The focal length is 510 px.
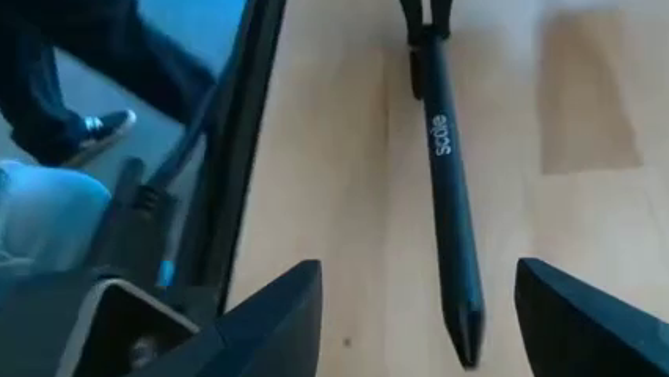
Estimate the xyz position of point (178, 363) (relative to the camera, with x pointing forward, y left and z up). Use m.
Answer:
(0.064, 0.019, -0.022)

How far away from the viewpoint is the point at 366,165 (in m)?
0.18

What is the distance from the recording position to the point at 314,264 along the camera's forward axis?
0.10 meters

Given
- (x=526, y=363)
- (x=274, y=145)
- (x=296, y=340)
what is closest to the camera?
(x=296, y=340)

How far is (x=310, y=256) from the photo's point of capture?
0.17 metres

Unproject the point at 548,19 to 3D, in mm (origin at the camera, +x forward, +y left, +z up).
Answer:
(199, -87, 68)

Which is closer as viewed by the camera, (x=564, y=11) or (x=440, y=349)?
(x=440, y=349)

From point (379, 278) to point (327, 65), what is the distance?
103 millimetres

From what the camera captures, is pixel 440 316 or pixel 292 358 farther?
pixel 440 316

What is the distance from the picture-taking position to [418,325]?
0.14 metres

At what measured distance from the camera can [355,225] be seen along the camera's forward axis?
0.555 ft

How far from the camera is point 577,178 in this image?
156mm

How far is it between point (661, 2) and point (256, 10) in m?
0.18

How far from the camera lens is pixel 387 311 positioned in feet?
0.49

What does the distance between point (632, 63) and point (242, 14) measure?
176 millimetres

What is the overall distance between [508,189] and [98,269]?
119 mm

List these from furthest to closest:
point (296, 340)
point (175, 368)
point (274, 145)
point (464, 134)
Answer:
point (274, 145), point (464, 134), point (296, 340), point (175, 368)

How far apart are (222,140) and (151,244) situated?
67 mm

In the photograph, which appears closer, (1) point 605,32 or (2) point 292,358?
(2) point 292,358

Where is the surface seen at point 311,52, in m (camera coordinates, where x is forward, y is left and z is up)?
(0.226, 0.009, 0.059)

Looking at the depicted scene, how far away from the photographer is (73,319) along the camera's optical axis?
0.11 m

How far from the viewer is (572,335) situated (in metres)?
0.08

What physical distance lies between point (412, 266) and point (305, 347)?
7.2 centimetres
